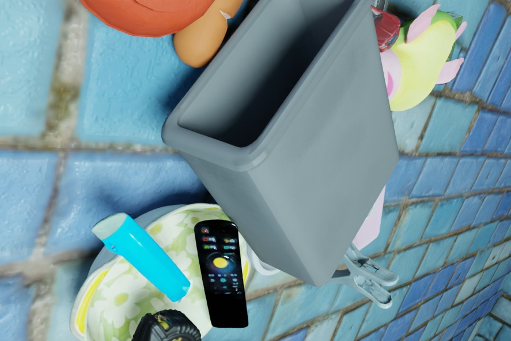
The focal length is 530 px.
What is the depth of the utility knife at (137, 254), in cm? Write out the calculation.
Edges: (102, 219), (182, 298)
True span parallel to the image plane ≈ 9.5 cm
Span in the image = √((182 − 102)² + (298 − 219)²) = 112 px
Distance from the camera = focal length × true span ÷ span in the image = 530 × 9.5 ÷ 112 = 45.0 cm
